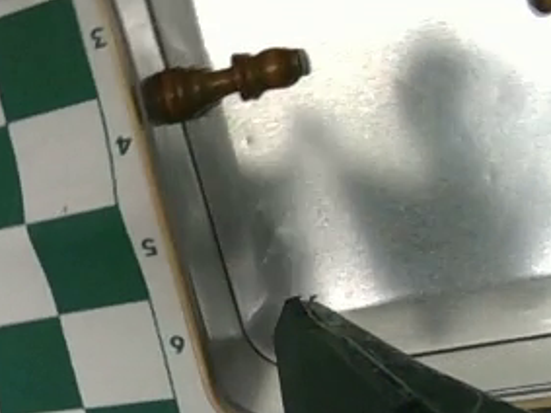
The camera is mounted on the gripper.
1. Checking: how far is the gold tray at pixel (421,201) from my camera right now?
about 0.273 m
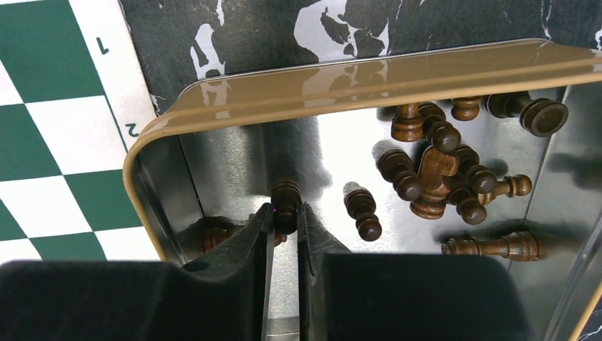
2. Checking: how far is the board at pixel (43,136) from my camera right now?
about 0.142 m
